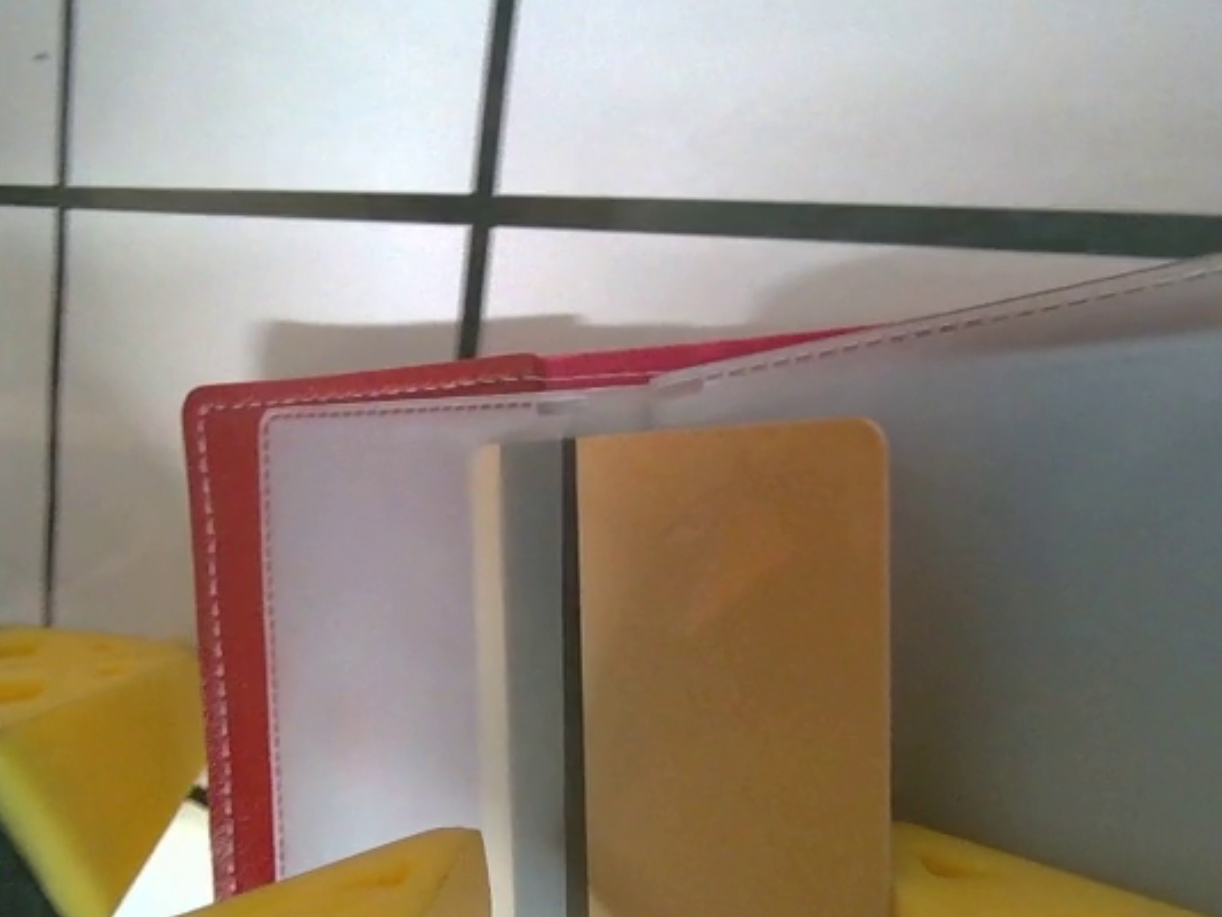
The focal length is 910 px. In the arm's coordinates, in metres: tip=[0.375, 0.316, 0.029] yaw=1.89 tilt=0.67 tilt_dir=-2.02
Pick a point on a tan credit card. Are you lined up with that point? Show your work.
Tan credit card: at (727, 668)
Going straight down, the gripper lands at: (665, 871)
Error right in the picture ≈ 0.010 m
Error up in the picture ≈ 0.022 m
Picture right, in the arm's axes = (cos(yaw), sin(yaw)) = (cos(1.89), sin(1.89)) = (-0.314, 0.949)
Picture up, in the arm's axes = (-sin(yaw), cos(yaw)) = (-0.949, -0.314)
Move = error right · picture right + error up · picture up = 0.010 · (-0.314, 0.949) + 0.022 · (-0.949, -0.314) = (-0.024, 0.003) m
New position = tip + move = (0.375, 0.316) + (-0.024, 0.003) = (0.351, 0.319) m
Distance to move = √((-0.024)² + 0.003²) = 0.024 m
Lined up (within 0.02 m)? 0.024 ≥ 0.02, so no
